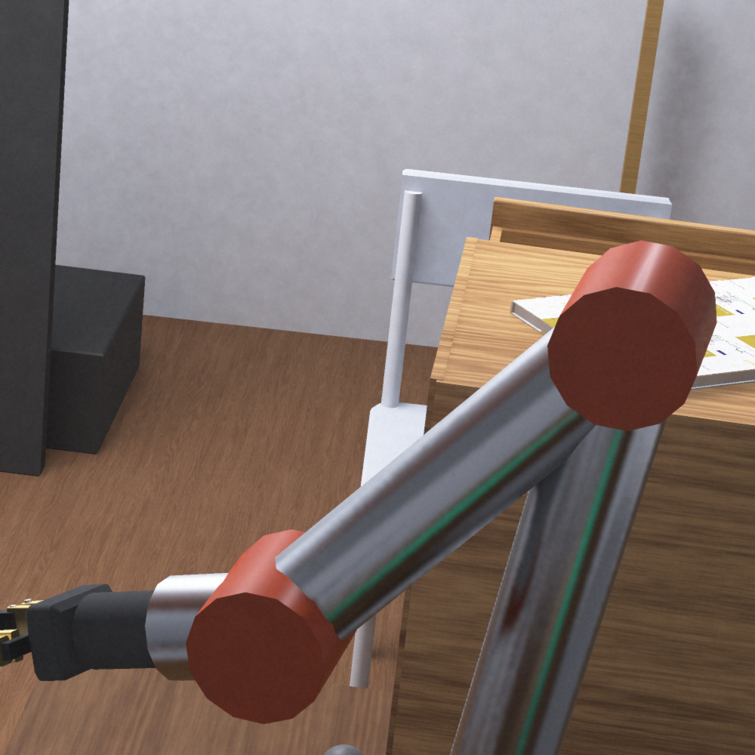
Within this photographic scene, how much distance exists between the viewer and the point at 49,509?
167.45 inches

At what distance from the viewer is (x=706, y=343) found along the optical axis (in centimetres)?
122.8

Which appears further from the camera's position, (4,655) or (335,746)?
(335,746)

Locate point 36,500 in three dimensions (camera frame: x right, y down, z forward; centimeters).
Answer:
(-63.8, 23.1, 428.1)

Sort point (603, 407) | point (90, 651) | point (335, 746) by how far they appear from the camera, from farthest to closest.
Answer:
point (335, 746), point (90, 651), point (603, 407)

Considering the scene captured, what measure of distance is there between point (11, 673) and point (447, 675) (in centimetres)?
224.0

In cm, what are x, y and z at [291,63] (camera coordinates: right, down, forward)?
(-19.0, -69.0, 501.8)

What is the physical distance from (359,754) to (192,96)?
3.248 m

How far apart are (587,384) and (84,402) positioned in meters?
3.320

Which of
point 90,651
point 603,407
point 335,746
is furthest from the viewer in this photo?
point 335,746

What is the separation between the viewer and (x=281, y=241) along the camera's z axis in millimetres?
5170

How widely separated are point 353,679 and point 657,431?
2.230 meters

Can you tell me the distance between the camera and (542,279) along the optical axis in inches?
66.36

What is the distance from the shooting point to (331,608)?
1.258 metres

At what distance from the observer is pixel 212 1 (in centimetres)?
497.5

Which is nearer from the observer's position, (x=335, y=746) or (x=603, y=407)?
(x=603, y=407)

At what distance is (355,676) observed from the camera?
134.72 inches

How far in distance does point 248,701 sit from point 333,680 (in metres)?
2.519

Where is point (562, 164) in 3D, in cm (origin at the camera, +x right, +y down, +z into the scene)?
(41.0, -47.2, 507.5)

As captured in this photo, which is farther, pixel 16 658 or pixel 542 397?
pixel 16 658

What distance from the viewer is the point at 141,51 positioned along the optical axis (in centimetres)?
502.3

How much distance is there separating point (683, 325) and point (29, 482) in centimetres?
327.7

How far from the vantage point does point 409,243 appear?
3.567 meters
